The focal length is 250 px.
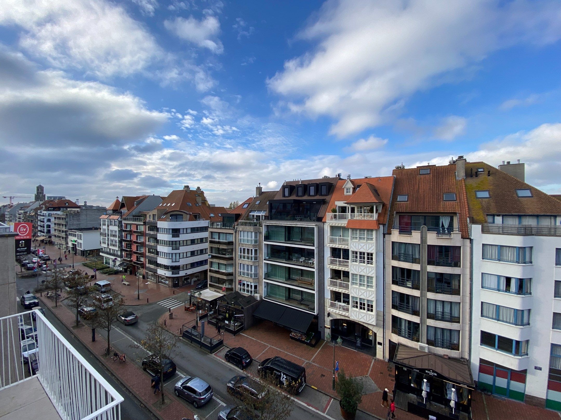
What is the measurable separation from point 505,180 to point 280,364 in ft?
95.7

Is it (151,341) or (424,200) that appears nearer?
(151,341)

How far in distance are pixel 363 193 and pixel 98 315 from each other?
33.2 meters

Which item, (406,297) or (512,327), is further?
(406,297)

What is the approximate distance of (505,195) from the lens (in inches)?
974

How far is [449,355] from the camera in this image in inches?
925

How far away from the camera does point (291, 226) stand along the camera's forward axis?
117ft

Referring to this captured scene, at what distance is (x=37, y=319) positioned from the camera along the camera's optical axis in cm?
911

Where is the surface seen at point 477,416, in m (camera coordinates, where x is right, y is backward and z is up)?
(15.81, -20.30, -16.60)

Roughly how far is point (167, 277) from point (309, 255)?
3303 cm

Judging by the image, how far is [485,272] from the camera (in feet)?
73.7

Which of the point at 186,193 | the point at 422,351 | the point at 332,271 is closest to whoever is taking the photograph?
the point at 422,351

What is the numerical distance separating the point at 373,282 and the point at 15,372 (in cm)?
2713

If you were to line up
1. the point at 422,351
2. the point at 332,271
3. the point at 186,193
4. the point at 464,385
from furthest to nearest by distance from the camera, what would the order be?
the point at 186,193
the point at 332,271
the point at 422,351
the point at 464,385

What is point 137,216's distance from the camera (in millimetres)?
61875

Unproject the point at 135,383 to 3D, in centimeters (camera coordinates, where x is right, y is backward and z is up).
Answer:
(-1362, -2377, -1638)

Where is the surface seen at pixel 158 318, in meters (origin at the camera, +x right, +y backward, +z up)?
(-18.17, -37.56, -16.12)

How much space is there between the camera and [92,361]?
2698 cm

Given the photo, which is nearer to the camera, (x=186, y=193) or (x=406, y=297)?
(x=406, y=297)

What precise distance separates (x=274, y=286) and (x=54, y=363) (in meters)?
30.2

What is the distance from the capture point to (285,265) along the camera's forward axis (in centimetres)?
3491

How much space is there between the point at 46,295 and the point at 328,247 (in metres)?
48.9

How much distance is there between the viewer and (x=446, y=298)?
77.9 ft
